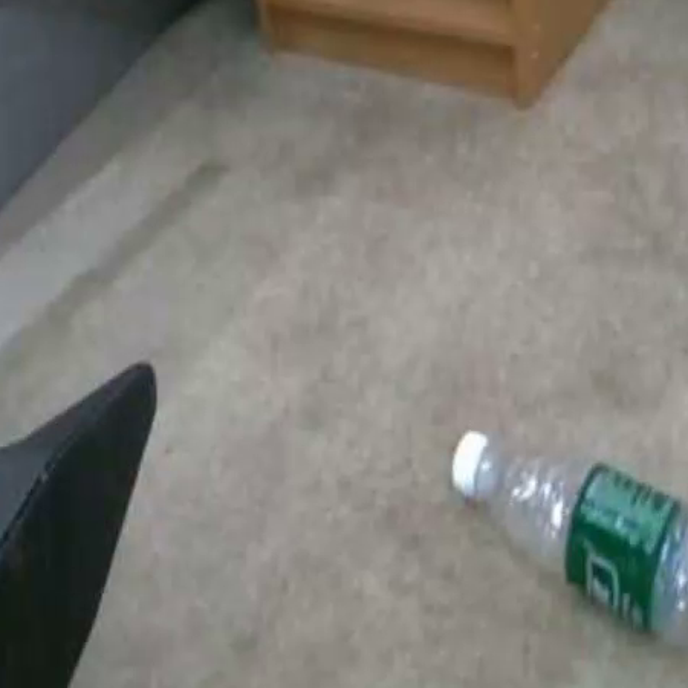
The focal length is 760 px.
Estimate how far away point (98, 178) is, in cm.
88.9
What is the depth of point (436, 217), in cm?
73.9
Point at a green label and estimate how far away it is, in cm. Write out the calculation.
Pixel: (624, 519)
Endpoints: (569, 534), (660, 555)
Apparent span = √((660 − 569)² + (555 − 534)²) = 93 px
Actual span ≈ 5.1 cm
Depth = focal length × actual span / apparent span = 760 × 5.1 / 93 = 41.7 cm
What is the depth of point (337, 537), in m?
0.521
